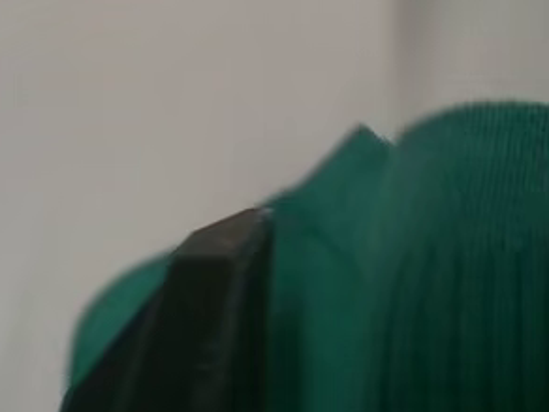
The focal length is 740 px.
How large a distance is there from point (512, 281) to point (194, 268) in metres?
0.036

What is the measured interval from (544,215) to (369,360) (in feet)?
0.089

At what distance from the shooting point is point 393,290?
0.087m

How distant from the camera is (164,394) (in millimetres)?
62

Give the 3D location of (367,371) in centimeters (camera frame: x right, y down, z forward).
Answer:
(1.1, 1.9, 8.5)

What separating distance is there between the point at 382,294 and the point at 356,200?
0.96 inches

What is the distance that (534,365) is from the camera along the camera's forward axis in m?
0.080

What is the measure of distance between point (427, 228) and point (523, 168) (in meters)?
0.015

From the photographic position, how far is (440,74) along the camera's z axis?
156mm

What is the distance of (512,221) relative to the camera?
0.086m

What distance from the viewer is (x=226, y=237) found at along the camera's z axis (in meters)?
0.078

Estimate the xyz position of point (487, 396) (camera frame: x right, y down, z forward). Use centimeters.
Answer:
(2.3, 2.0, 7.9)

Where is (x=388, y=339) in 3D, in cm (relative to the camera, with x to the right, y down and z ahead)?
(1.3, 1.5, 8.4)

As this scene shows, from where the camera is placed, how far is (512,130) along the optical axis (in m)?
0.096

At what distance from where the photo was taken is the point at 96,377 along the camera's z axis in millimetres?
67

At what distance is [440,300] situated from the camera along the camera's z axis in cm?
8.3

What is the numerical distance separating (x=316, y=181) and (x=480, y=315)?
4.6 cm
